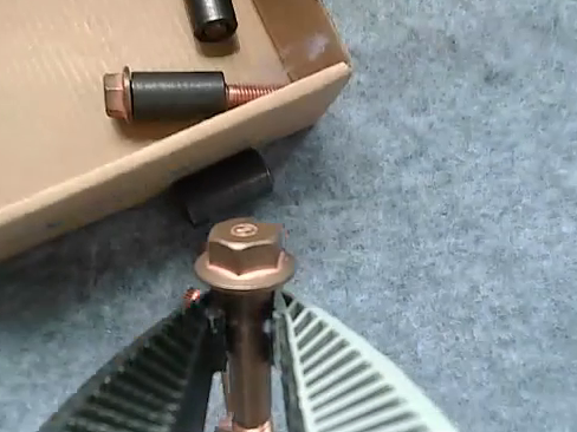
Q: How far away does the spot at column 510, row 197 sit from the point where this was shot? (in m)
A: ~0.233 meters
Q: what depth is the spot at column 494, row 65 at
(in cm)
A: ~24.0 centimeters
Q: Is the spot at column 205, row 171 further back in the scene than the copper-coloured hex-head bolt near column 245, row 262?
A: yes
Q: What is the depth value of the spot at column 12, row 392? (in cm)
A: ~18.5 centimeters
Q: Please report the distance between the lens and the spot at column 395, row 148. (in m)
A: ~0.226 meters
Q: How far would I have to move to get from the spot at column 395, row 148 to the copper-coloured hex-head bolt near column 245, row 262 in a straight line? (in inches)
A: ~5.0 inches
